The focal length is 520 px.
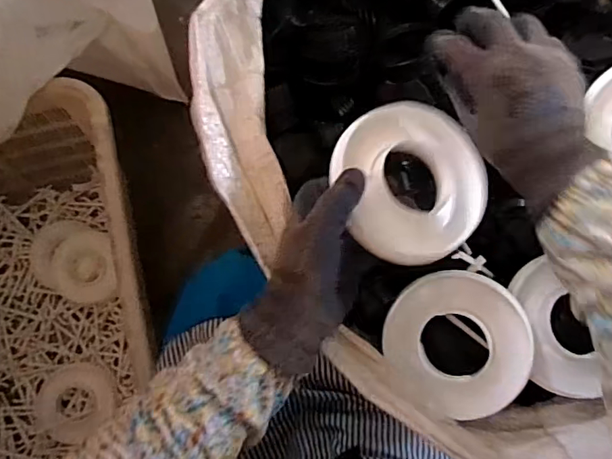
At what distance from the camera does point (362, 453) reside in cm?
49.8

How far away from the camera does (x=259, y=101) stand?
1.435 feet

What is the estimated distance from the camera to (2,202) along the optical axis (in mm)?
966

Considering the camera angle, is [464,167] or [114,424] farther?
[464,167]

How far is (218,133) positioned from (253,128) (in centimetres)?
3.1

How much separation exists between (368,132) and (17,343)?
80.2cm

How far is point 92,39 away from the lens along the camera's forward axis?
857mm

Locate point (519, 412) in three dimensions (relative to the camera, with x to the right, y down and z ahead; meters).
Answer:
(0.206, 0.177, 0.502)

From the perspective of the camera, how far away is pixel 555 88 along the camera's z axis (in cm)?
35.5

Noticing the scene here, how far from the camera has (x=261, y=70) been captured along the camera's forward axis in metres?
0.44

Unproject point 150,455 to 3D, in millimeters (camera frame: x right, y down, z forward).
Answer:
(-106, 155, 355)

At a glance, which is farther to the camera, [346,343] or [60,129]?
[60,129]

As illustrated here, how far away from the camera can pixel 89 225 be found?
963 millimetres

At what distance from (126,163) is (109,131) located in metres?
0.22

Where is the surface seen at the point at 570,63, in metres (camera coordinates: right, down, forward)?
(0.187, -0.118, 0.368)

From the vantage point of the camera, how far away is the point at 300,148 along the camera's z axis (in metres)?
0.49

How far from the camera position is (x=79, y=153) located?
0.95 m

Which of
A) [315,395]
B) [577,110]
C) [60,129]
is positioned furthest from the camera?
[60,129]

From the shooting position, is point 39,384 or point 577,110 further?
point 39,384

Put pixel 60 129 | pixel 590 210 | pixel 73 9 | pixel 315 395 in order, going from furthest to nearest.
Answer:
1. pixel 60 129
2. pixel 73 9
3. pixel 315 395
4. pixel 590 210

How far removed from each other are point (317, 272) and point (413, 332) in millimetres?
154

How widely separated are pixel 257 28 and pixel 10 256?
2.430 feet

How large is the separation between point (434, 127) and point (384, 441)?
0.30 m
